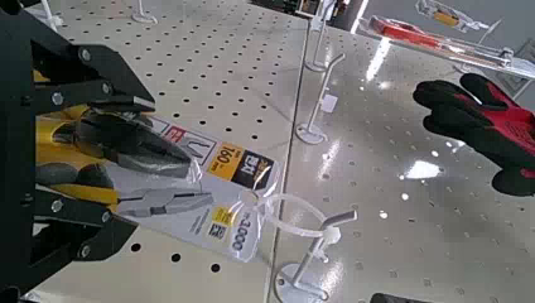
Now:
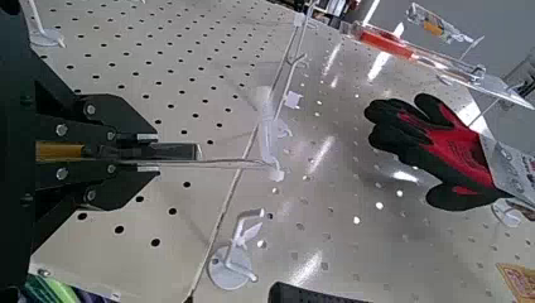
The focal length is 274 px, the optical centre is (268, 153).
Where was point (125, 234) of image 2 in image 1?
[182, 262]
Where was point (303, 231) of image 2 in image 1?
[361, 239]
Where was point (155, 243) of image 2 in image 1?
[215, 268]
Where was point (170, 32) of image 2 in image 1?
[189, 49]
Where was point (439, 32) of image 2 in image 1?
[453, 22]
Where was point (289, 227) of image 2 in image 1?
[347, 237]
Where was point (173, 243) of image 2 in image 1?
[234, 267]
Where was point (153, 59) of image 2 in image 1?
[177, 78]
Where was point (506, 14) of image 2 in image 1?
[502, 0]
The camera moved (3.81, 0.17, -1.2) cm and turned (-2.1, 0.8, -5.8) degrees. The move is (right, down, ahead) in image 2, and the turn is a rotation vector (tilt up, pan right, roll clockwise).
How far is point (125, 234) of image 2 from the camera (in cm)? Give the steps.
Same point in image 1: (182, 262)
Lens distortion: small
Without the rotation = (182, 262) rotated by (2.1, -0.8, 5.8) degrees = (169, 242)
Parallax in x = 169 − 125 = 44 px
Pixels from centre = 169 − 268 = -99 px
Depth = (focal length × move right − pixels from centre × move ahead) / parallax = (274 × 3.81 − (-99) × (-1.2)) / 44 = (1043.94 − 118.8) / 44 = 925.14 / 44 = 21.0 cm
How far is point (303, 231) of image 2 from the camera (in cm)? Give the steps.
Same point in image 1: (361, 239)
Lens distortion: small
Without the rotation = (361, 239) rotated by (2.1, -0.8, 5.8) degrees = (347, 236)
Parallax in x = 347 − 303 = 44 px
Pixels from centre = 347 − 268 = 79 px
Depth = (focal length × move right − pixels from centre × move ahead) / parallax = (274 × 3.81 − 79 × (-1.2)) / 44 = (1043.94 − (-94.8)) / 44 = 1138.74 / 44 = 25.9 cm
